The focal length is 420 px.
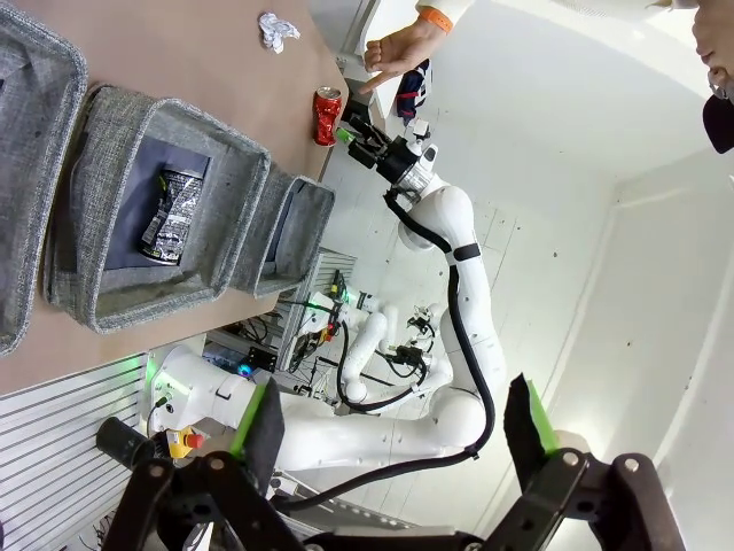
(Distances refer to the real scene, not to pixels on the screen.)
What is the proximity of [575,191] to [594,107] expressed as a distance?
131.5cm

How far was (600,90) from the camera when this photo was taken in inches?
78.51

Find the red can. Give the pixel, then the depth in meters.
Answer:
(327,116), 0.828 meters

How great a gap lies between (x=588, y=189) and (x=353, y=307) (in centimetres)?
263.2

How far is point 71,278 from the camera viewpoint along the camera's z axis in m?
0.31

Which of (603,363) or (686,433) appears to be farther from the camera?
(603,363)

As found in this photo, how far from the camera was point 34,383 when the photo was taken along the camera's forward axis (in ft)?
1.08

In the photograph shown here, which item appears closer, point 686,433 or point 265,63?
point 265,63

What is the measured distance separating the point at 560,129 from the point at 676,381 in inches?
79.81

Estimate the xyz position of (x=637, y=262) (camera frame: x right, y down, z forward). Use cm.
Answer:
(199.7, -14.2, 268.1)

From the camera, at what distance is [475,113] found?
10.656ft

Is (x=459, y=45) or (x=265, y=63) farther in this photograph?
(x=459, y=45)

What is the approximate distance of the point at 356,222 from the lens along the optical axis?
374.9 centimetres

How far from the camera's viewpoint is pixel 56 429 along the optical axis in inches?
20.94

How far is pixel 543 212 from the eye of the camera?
3.50 meters

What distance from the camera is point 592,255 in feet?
11.33

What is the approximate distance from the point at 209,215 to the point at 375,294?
10.562 feet

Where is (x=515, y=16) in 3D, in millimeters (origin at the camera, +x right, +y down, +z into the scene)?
(723, -1316, 1696)
